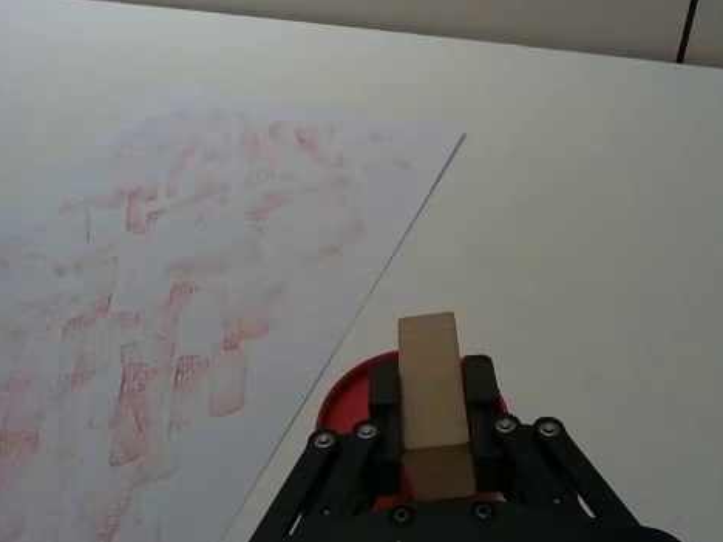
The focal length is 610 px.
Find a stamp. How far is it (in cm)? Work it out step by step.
Location: (433, 396)
Endpoints: (400, 411), (464, 403)
Size in pixels = sqrt((464 - 400)^2 + (411 - 403)^2) = 64 px
Physical size: about 1.7 cm
Depth = focal length * physical size / size in pixels = 610 * 1.7 / 64 = 16.2 cm
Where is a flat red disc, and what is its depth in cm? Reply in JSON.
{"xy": [342, 396], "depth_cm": 21.1}
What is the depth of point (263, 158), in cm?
34.2
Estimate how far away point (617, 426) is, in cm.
20.4
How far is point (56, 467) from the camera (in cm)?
19.6
